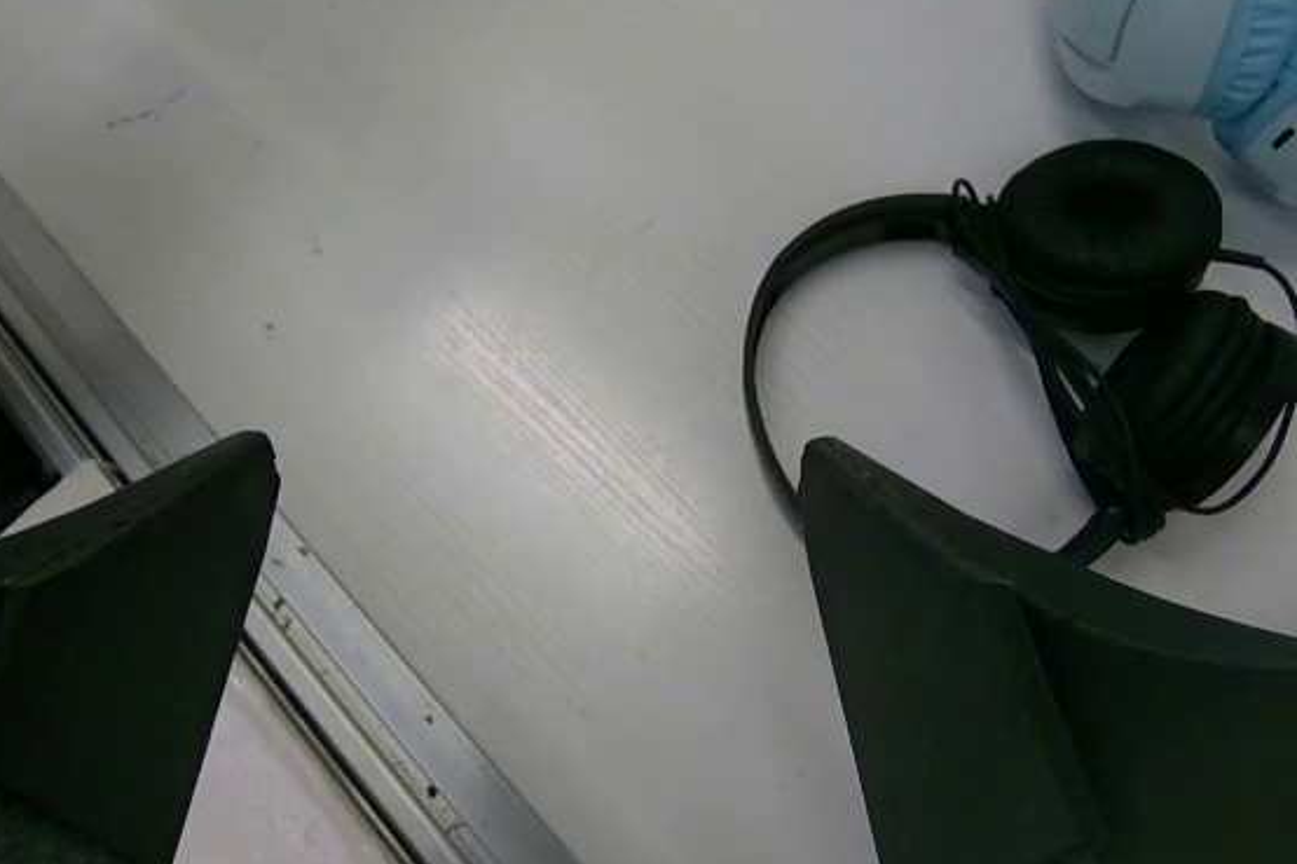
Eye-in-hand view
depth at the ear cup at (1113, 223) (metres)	0.303
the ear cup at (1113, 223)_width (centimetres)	6.7
